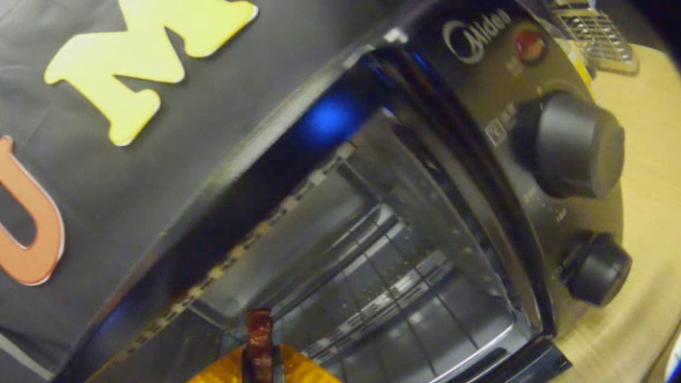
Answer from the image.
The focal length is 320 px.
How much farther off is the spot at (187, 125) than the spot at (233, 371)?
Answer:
348 millimeters
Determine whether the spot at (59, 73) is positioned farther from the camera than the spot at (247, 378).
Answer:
yes
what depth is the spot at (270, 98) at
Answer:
466 millimeters
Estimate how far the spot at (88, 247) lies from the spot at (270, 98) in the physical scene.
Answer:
454 millimeters
